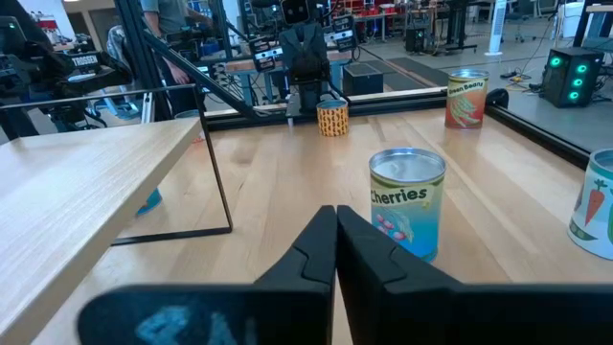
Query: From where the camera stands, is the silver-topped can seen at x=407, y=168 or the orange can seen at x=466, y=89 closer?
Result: the silver-topped can
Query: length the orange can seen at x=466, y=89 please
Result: approx. 109 mm
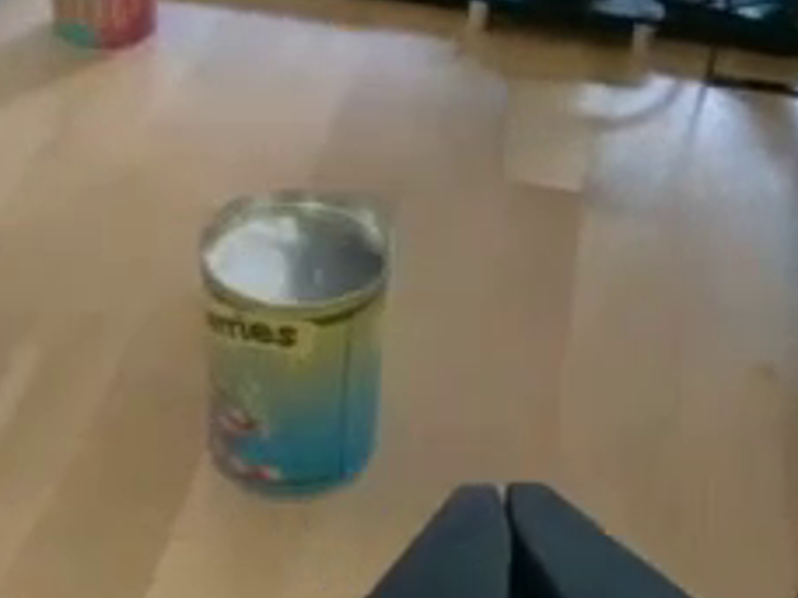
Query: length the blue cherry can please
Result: approx. 113 mm
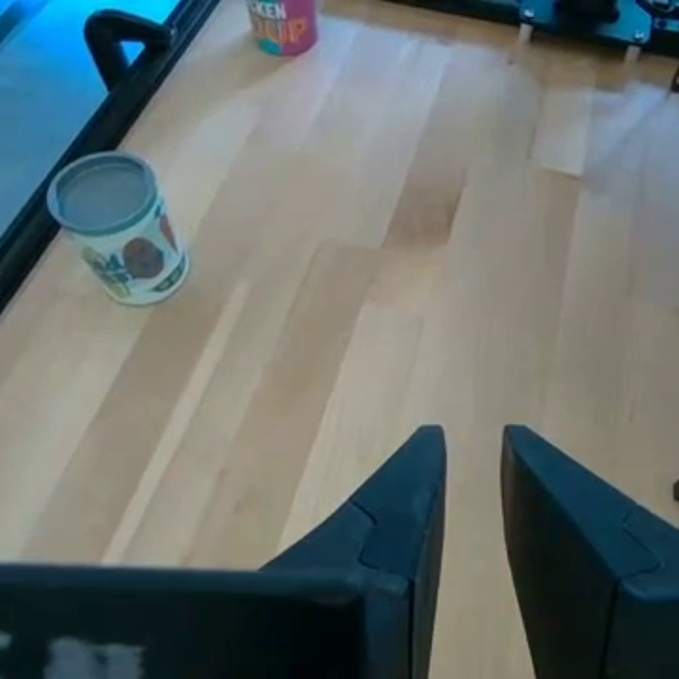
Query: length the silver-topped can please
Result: approx. 100 mm
